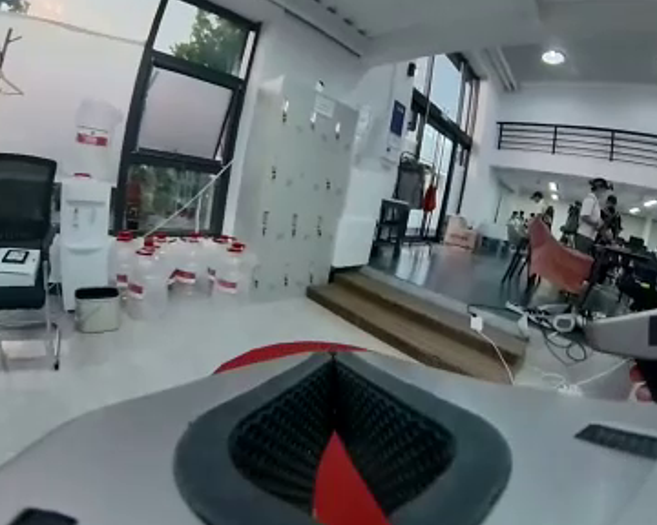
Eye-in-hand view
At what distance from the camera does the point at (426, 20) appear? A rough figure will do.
Roughly 77 in from the viewpoint.
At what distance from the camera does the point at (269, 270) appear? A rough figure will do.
Roughly 87 in from the viewpoint.
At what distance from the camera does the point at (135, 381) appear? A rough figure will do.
Roughly 44 in from the viewpoint.
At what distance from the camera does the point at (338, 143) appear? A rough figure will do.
Roughly 90 in from the viewpoint.
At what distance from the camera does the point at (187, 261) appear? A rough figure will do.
Roughly 76 in from the viewpoint.
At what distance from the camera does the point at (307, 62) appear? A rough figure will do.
Roughly 90 in from the viewpoint.
